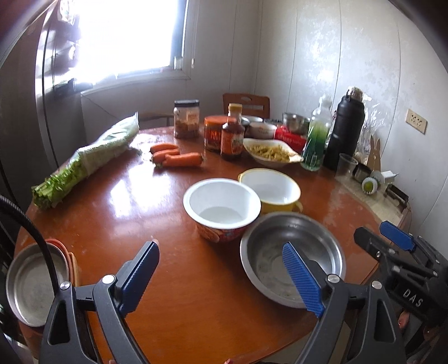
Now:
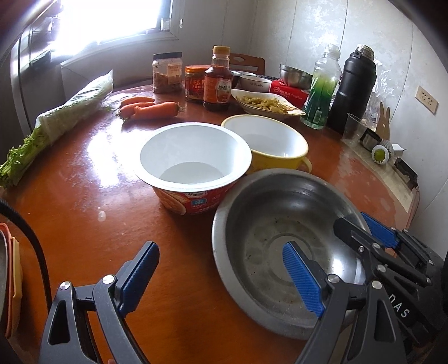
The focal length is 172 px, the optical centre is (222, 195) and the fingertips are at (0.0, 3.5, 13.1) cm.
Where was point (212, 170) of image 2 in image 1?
[234, 213]
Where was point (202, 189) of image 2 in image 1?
[231, 227]
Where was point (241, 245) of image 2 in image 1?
[255, 261]
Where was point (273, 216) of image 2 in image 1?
[275, 242]
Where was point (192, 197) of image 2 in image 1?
[225, 231]
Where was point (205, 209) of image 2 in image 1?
[231, 238]
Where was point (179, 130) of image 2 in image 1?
[209, 185]
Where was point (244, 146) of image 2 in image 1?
[256, 197]
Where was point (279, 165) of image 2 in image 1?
[279, 209]
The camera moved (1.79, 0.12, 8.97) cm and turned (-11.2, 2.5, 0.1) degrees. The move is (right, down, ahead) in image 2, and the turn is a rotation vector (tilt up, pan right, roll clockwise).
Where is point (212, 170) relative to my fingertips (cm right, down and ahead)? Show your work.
Same point in image 1: (234, 213)
Lens distortion: too large to triangulate
Depth ≈ 19.8 cm
Right of the camera = (x - centre x) × depth / focal length = (212 - 222) × 19.8 / 172 = -1.2 cm
Down from the camera = (y - centre y) × depth / focal length = (170 - 195) × 19.8 / 172 = -2.9 cm
Offset = (right, down, depth) - fingertips = (-1.2, -2.9, 19.8) - (0.0, 3.5, 13.1) = (-1.2, -6.4, 6.7) cm
Would closing now pinch that exact spot? no
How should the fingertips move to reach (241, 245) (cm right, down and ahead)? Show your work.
Same point in image 1: (255, 261)
Lens distortion: too large to triangulate
Depth ≈ 13.2 cm
Right of the camera ≈ 1.5 cm
Down from the camera ≈ 4.0 cm
Offset = (right, down, depth) - fingertips = (1.5, 4.0, 13.2) - (0.0, 3.5, 13.1) = (1.5, 0.5, 0.1) cm
Would closing now pinch that exact spot? yes
